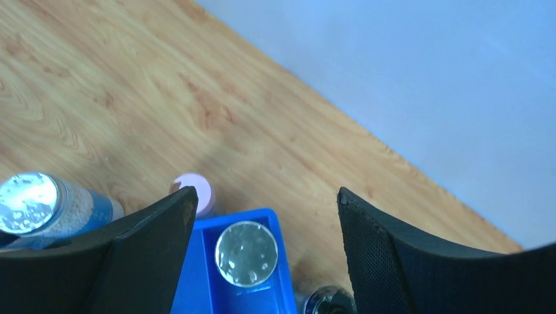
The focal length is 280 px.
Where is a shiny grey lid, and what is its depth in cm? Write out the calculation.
Position in the image: (27, 190)
Opposite edges: (29, 173), (29, 232)
Size in the image = 232 − 173 = 59 px
True size ≈ 5.5 cm
Distance from the camera = focal length × true size ÷ size in the image = 280 × 5.5 ÷ 59 = 26.1 cm
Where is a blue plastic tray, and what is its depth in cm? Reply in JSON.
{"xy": [199, 273], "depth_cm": 38.2}
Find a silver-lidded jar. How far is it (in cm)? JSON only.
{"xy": [51, 209], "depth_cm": 25.3}
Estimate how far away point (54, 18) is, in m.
0.484
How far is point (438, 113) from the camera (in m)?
0.357
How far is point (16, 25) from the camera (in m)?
0.472
